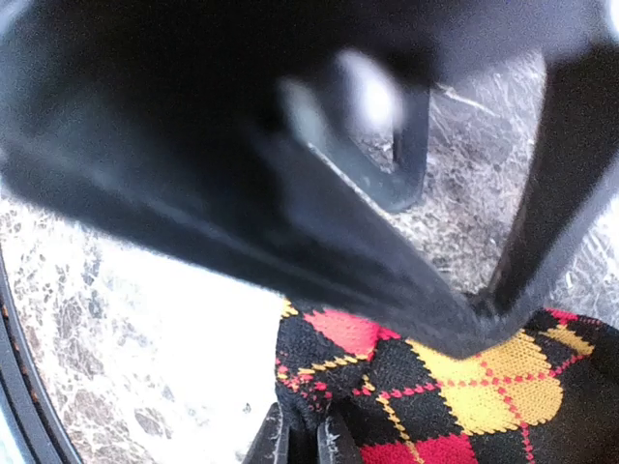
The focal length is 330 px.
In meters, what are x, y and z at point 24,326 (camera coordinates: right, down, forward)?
(-0.147, 0.051, 0.129)

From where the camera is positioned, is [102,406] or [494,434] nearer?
[494,434]

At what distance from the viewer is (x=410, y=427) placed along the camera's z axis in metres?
0.09

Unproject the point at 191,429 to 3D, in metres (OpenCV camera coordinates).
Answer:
(-0.039, 0.072, 0.101)

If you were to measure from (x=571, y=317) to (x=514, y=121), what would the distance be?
69 millimetres

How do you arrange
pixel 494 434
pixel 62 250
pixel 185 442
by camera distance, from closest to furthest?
pixel 494 434 → pixel 185 442 → pixel 62 250

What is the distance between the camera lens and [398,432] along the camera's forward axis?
0.09m

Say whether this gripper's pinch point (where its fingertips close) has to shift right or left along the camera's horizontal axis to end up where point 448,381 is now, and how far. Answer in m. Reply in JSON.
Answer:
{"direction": "right", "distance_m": 0.045}

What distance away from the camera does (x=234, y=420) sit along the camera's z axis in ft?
0.32

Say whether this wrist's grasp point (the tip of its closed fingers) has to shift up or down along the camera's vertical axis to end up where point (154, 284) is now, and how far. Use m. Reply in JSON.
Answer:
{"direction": "up", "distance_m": 0.033}

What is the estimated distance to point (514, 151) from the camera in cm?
9.3

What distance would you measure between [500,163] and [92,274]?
6.29 inches

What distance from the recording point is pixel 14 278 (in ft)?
0.44

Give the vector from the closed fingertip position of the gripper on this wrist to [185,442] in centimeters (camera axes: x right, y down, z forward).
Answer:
(-4.3, 2.6, 0.7)

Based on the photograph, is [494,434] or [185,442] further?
[185,442]

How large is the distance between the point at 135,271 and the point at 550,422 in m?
0.16

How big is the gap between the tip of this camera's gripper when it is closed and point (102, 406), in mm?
90

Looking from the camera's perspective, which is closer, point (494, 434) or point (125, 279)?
point (494, 434)

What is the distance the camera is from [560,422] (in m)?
0.07

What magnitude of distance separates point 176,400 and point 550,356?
5.08 inches

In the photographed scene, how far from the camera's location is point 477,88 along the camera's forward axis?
97 mm

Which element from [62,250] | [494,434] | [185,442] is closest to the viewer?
[494,434]

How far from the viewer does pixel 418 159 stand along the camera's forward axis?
96mm

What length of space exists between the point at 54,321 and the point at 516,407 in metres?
0.19

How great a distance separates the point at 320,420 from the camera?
0.238ft

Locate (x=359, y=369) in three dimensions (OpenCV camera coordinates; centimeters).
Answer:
(1.6, 3.9, 8.7)

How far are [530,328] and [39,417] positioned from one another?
0.23 metres
